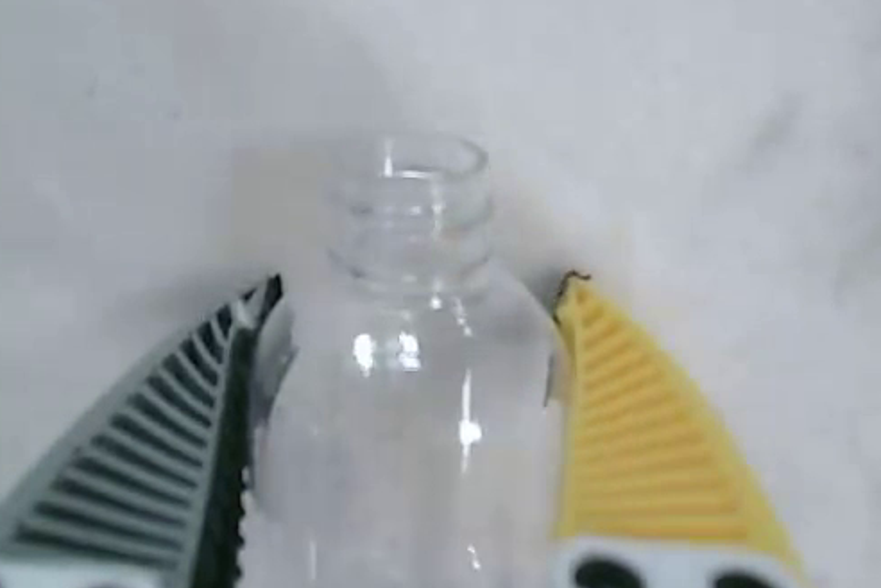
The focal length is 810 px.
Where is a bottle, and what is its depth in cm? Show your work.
Pixel: (407, 454)
Edge pixels: (271, 362), (562, 385)
Size in the image = √((562 − 271)² + (385 − 362)²) = 292 px
True size ≈ 4.9 cm
Distance = focal length × true size ÷ size in the image = 810 × 4.9 ÷ 292 = 13.6 cm
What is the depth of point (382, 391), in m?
0.128
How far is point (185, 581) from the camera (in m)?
0.094
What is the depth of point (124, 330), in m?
0.144
